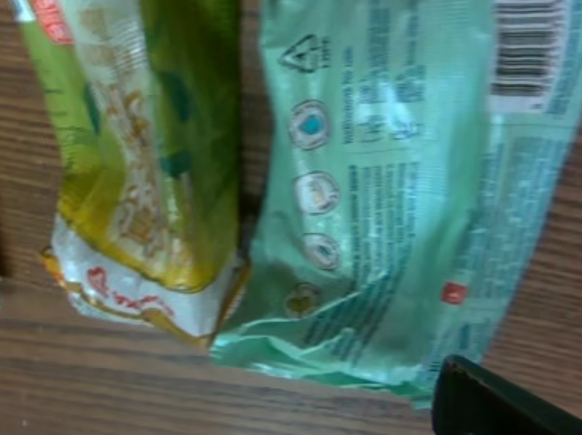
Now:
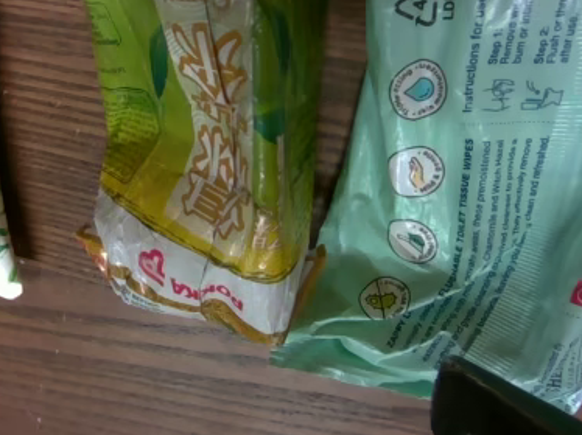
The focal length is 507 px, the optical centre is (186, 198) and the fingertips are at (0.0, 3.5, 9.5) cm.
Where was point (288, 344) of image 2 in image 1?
[224, 344]
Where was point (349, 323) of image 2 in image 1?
[272, 324]
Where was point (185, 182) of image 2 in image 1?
[121, 209]
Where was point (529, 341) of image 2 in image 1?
[412, 334]
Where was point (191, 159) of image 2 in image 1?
[125, 189]
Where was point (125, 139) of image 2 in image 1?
[77, 169]
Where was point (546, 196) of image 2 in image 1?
[421, 211]
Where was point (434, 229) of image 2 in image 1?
[337, 240]
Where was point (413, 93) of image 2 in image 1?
[306, 128]
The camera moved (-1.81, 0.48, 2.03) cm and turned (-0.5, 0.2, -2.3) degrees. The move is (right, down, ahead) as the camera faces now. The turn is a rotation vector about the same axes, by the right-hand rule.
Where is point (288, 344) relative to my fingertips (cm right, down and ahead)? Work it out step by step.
Match in image 1: (224, 344)
Lens distortion: small
Without the rotation = (224, 344) rotated by (0.5, -0.2, 2.3) degrees = (216, 341)
Disparity in x = 216 - 288 = -72 px
Pixels from centre = 216 - 186 = 30 px
Depth = (focal length × move right - pixels from centre × move ahead) / disparity = (507 × (-1.81) - 30 × 2.03) / (-72) = (-917.67 - 60.9) / (-72) = -978.57 / (-72) = 13.6 cm
Right of the camera = (x - centre x) × depth / focal length = (288 - 186) × 13.6 / 507 = 2.7 cm
Down from the camera = (y - centre y) × depth / focal length = (344 - 198) × 13.6 / 507 = 3.9 cm
From the fingertips = (right, down, depth) - fingertips = (2.7, 3.9, 13.6) - (0.0, 3.5, 9.5) = (2.7, 0.4, 4.1) cm
Between the fingers? no
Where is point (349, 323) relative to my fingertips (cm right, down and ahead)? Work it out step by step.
Match in image 1: (272, 324)
Lens distortion: small
Without the rotation = (272, 324) rotated by (0.5, -0.2, 2.3) degrees = (265, 323)
Disparity in x = 265 - 349 = -84 px
Pixels from centre = 265 - 186 = 79 px
Depth = (focal length × move right - pixels from centre × move ahead) / disparity = (507 × (-1.81) - 79 × 2.03) / (-84) = (-917.67 - 160.37) / (-84) = -1078.04 / (-84) = 12.8 cm
Right of the camera = (x - centre x) × depth / focal length = (349 - 186) × 12.8 / 507 = 4.1 cm
Down from the camera = (y - centre y) × depth / focal length = (323 - 198) × 12.8 / 507 = 3.2 cm
From the fingertips = (right, down, depth) - fingertips = (4.1, 3.2, 12.8) - (0.0, 3.5, 9.5) = (4.1, -0.3, 3.3) cm
Between the fingers? no
